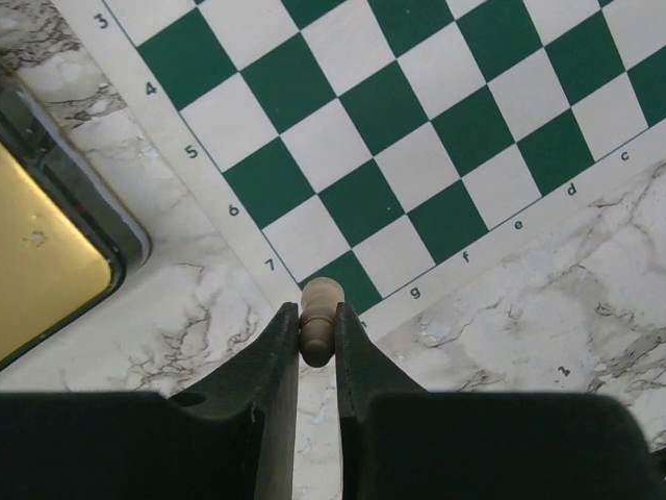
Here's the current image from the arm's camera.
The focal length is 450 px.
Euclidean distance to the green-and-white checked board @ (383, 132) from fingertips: 0.133 m
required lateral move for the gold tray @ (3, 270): Left
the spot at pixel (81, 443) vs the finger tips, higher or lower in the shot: Lower
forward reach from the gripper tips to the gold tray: 0.068 m
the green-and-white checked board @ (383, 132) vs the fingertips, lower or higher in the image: Higher
